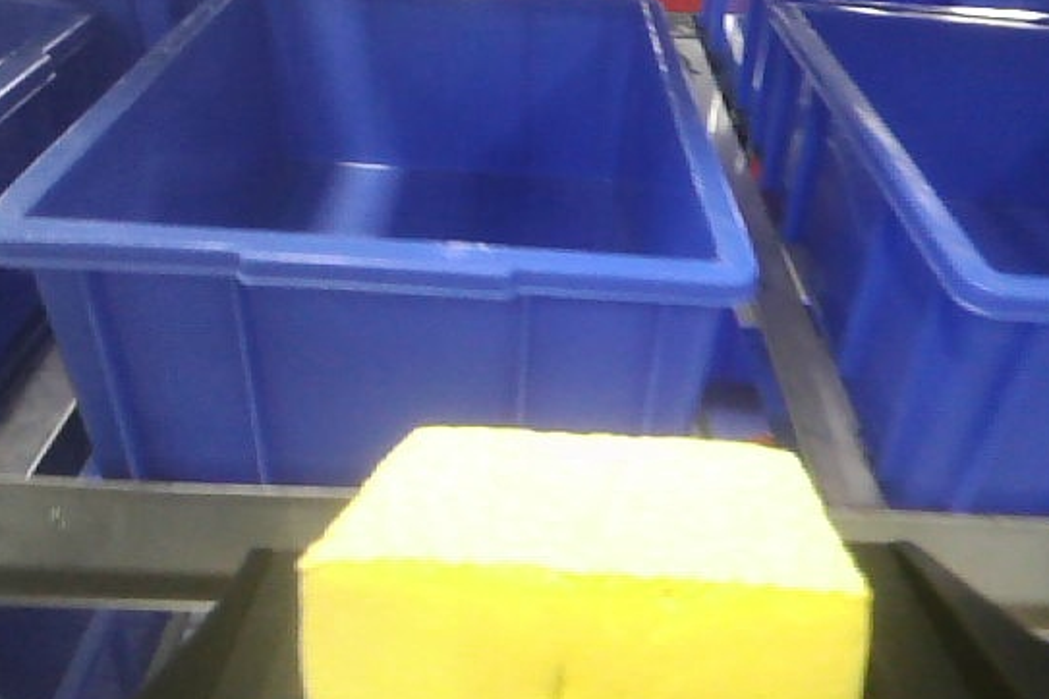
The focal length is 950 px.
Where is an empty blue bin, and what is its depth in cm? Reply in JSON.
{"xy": [371, 257], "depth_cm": 43.7}
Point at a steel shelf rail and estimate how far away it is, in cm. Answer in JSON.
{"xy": [80, 537], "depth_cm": 52.4}
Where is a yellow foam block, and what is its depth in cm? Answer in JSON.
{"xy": [582, 661], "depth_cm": 8.1}
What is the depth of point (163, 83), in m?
0.597
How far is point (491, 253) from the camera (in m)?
0.443
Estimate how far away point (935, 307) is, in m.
0.511
